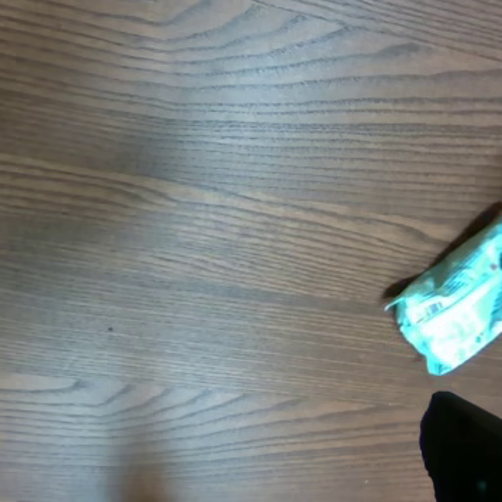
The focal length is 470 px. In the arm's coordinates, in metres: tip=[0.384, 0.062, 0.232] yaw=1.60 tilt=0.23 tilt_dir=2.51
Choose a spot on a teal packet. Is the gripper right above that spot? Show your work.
Teal packet: at (465, 300)
Where the gripper would land: (150, 201)
Offset right in the picture ≈ 0.234 m
Offset up in the picture ≈ -0.074 m
Picture right, in the arm's axes = (cos(yaw), sin(yaw)) = (cos(1.60), sin(1.60)) = (-0.029, 1.000)
Picture up, in the arm's axes = (-sin(yaw), cos(yaw)) = (-1.000, -0.029)
Move = offset right × picture right + offset up × picture up = 0.234 × (-0.029, 1.000) + (-0.074) × (-1.000, -0.029) = (0.067, 0.236) m
New position = tip + move = (0.384, 0.062) + (0.067, 0.236) = (0.451, 0.298) m
Distance to move = √(0.067² + 0.236²) = 0.245 m
Lined up (within 0.02 m)? 0.245 ≥ 0.02, so no
